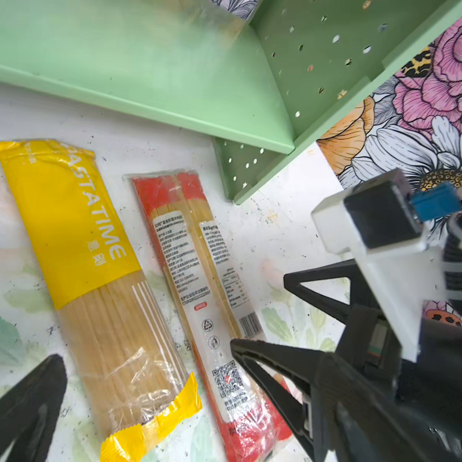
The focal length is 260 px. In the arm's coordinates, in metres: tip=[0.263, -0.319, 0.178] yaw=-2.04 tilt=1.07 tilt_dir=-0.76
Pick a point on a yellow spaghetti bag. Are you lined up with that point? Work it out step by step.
Yellow spaghetti bag: pixel (111, 320)
Where the gripper would land, going straight down: (109, 381)
Error right in the image ~ -0.006 m
Error up in the image ~ 0.041 m
Image right, in the arm's axes = (cos(yaw), sin(yaw)) = (cos(-2.04), sin(-2.04)) = (-0.452, -0.892)
Image up, in the arm's axes = (-sin(yaw), cos(yaw)) = (0.892, -0.452)
Move = error right * image right + error up * image up = -0.006 * (-0.452, -0.892) + 0.041 * (0.892, -0.452) = (0.039, -0.013) m
Target = tip + move = (0.263, -0.319) + (0.039, -0.013) = (0.302, -0.332) m
Distance to move = sqrt(0.039**2 + (-0.013)**2) = 0.041 m
Lined up (within 0.02 m)? 0.041 >= 0.02, so no
